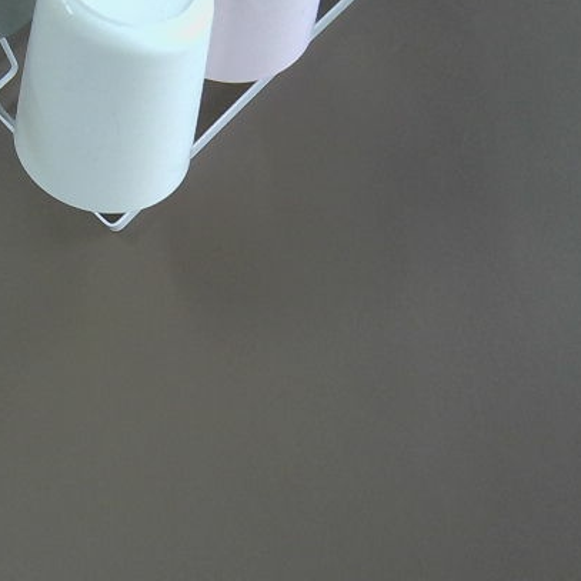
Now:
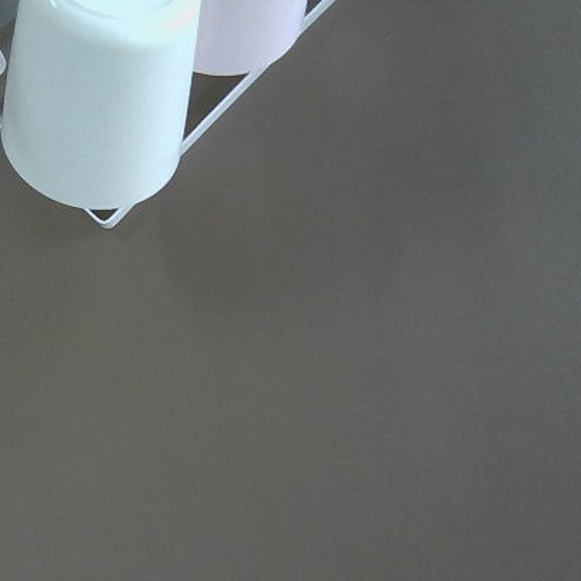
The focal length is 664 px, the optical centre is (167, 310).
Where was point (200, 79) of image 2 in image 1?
[211, 85]
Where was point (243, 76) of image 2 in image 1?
[252, 83]
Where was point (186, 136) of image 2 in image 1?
[195, 141]
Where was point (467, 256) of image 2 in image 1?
[471, 265]
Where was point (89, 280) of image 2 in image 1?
[95, 282]
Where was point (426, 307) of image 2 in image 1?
[428, 315]
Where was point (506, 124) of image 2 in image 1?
[512, 135]
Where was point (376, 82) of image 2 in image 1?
[384, 90]
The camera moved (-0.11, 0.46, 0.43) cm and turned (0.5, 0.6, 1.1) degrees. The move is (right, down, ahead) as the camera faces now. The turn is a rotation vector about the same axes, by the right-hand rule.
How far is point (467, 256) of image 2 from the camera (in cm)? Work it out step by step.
Same point in image 1: (471, 265)
Lens distortion: small
With the camera's turn undone = (471, 265) rotated by (-0.5, -0.6, -1.1) degrees = (462, 265)
Disparity in y = 265 − 256 = 9 px, too small to triangulate
Estimated depth ≈ 35.0 cm
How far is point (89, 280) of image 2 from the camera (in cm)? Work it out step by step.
Same point in image 1: (95, 282)
Lens distortion: small
With the camera's turn undone = (95, 282) rotated by (-0.5, -0.6, -1.1) degrees = (88, 289)
Disparity in y = 289 − 280 = 9 px, too small to triangulate
Estimated depth ≈ 36.2 cm
